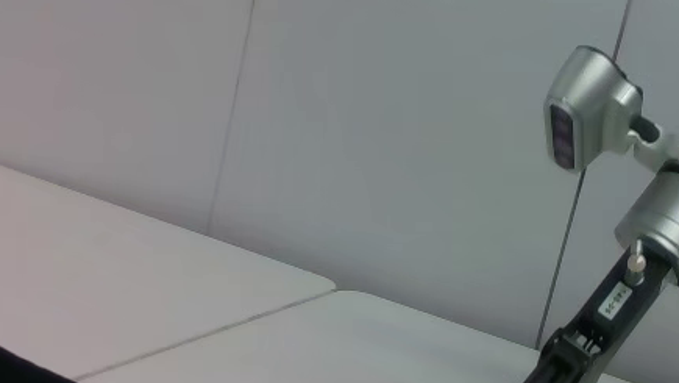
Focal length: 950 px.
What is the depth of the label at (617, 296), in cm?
53.9
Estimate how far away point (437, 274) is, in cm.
87.9
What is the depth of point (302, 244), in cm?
91.3
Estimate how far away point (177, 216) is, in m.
0.945
